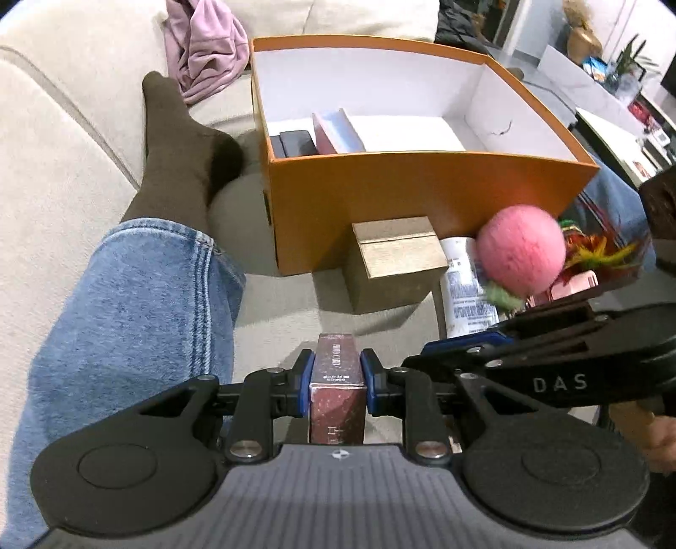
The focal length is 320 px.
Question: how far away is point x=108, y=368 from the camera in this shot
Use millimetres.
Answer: ~113 millimetres

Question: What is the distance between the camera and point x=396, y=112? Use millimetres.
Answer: ~365 millimetres

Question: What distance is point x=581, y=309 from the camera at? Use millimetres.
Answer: ~125 millimetres

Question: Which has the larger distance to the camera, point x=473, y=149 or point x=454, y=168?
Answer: Point x=473, y=149

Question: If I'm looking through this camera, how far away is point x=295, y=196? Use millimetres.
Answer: ~165 millimetres

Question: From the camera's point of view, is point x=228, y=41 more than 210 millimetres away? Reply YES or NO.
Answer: YES

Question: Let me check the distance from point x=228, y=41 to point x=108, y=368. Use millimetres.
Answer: ~457 millimetres

